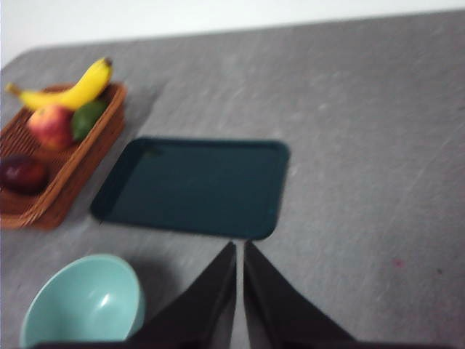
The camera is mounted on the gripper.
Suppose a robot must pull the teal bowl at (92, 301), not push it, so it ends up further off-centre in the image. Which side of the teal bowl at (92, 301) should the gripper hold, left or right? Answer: left
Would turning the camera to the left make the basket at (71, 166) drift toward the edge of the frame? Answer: no
